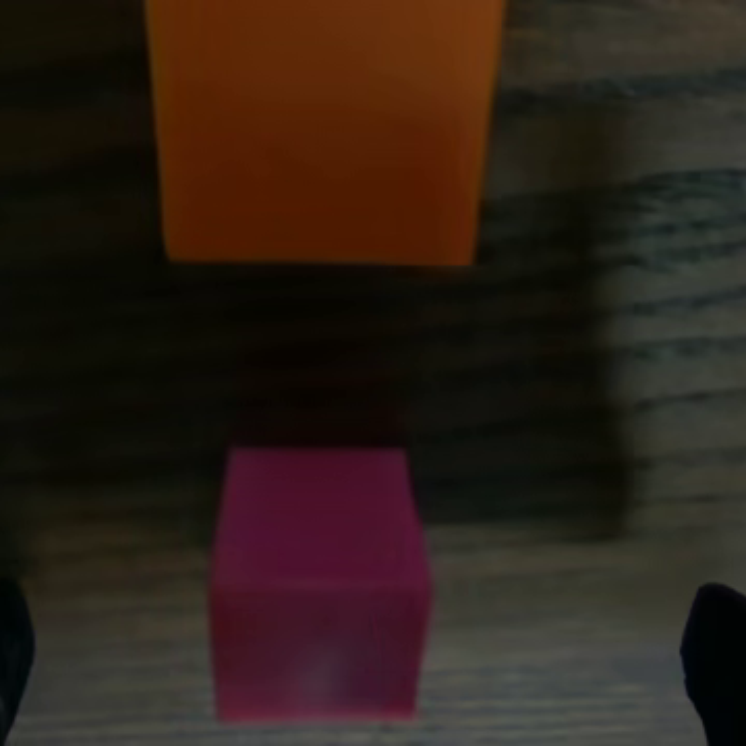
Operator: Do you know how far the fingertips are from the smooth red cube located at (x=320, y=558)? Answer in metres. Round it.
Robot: 0.02 metres away.
